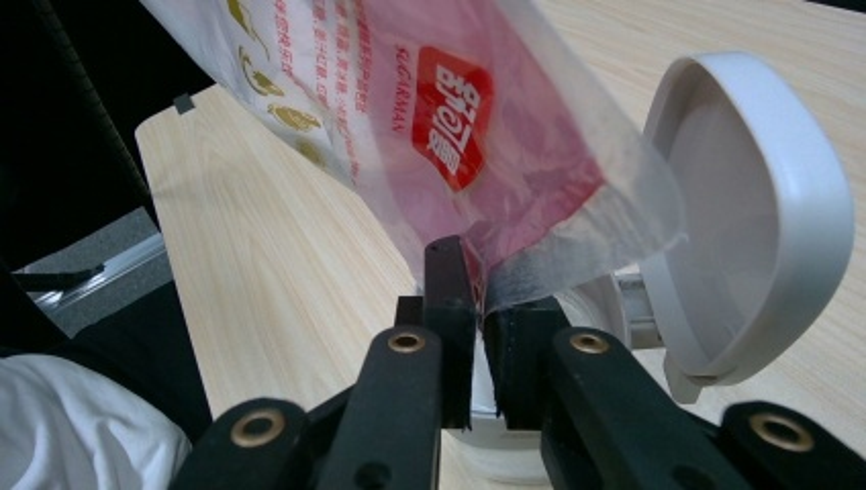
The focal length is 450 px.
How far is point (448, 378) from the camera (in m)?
0.08
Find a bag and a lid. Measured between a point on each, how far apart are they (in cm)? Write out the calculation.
Bag: at (431, 96), depth ≈ 9.7 cm
Lid: at (744, 280), depth ≈ 10.7 cm
Gap in the image plane ≈ 8.6 cm
Depth gap = 10.7 − 9.7 = 1.0 cm
Distance = √(gap in the image plane² + depth gap²) = √(8.6² + 1.0²) = 8.7 cm
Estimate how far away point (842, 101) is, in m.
0.32
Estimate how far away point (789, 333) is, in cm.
8.7
